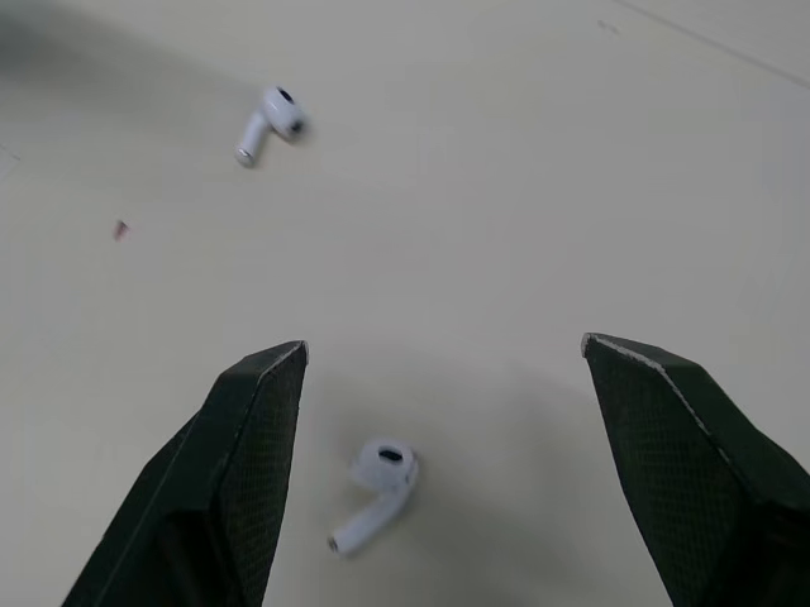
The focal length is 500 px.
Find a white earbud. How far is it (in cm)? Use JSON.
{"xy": [386, 467], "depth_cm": 13.2}
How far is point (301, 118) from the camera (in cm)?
18.5
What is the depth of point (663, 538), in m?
0.07
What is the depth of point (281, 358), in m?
0.09
